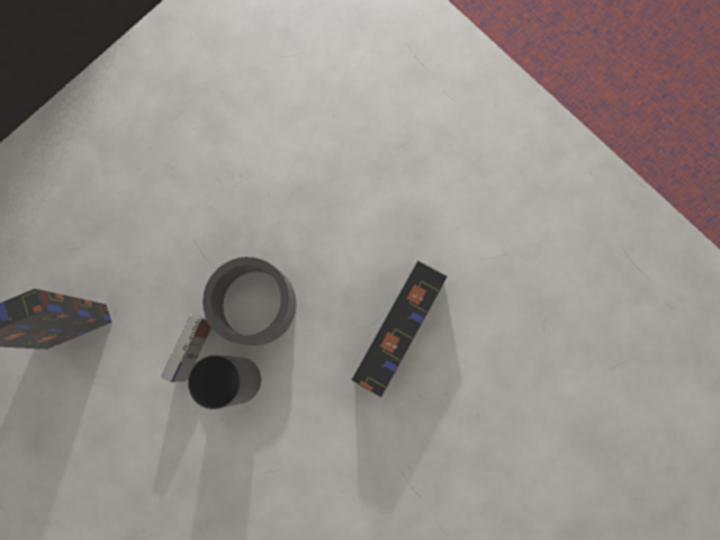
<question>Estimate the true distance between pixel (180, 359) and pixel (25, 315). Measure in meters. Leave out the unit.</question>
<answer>0.155</answer>
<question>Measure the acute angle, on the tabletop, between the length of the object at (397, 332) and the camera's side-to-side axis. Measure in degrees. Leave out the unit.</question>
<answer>61</answer>
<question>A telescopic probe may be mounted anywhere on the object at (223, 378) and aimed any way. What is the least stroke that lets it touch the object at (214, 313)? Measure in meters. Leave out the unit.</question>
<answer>0.014</answer>
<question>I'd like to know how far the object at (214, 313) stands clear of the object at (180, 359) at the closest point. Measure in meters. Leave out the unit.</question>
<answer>0.004</answer>
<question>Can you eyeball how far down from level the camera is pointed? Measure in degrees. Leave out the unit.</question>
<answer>80</answer>
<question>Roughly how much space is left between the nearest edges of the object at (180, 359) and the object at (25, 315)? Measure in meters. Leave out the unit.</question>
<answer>0.097</answer>
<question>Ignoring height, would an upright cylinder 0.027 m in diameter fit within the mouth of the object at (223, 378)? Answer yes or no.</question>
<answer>Yes</answer>
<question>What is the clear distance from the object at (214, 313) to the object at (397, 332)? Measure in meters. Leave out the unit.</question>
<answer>0.093</answer>
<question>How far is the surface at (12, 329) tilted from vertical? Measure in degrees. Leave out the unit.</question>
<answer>1</answer>
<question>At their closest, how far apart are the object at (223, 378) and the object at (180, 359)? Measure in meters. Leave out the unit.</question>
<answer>0.027</answer>
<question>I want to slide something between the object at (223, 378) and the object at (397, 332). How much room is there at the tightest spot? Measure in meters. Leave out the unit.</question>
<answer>0.105</answer>
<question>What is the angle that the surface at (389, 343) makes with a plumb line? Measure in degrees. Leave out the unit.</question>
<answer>90</answer>
